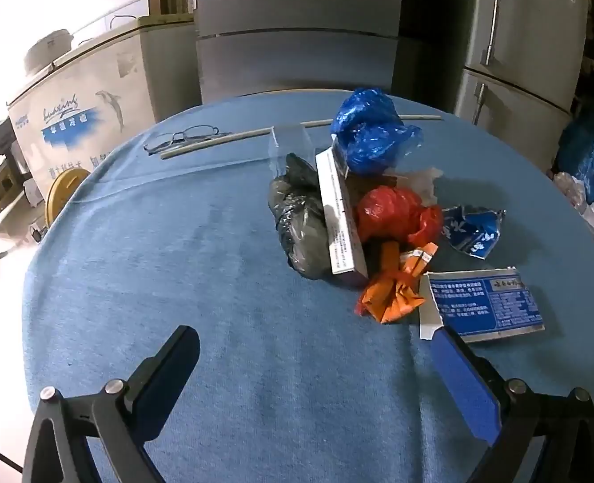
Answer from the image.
Of the flat blue packet at (487,305) and the blue plastic bag at (369,131), the more distant from the viewpoint is the blue plastic bag.
From where the picture was taken, the grey bag at (298,220) is about 8 in away.
The z-distance from the camera to the round blue-covered table at (225,278) is 10 in.
From the viewpoint of this photo, the long white box at (339,215) is 8 in away.
